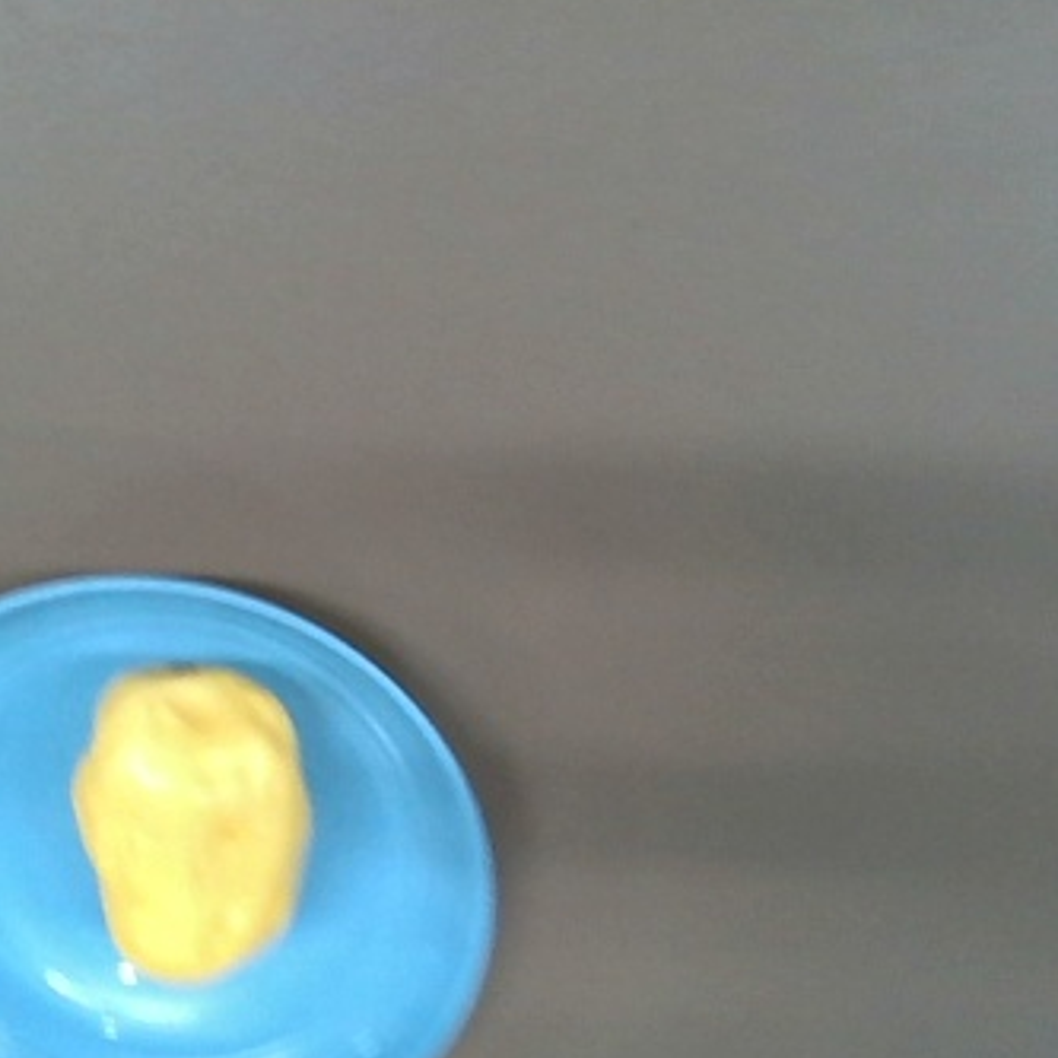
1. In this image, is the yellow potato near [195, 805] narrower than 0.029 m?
No
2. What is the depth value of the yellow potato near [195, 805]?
0.315 m
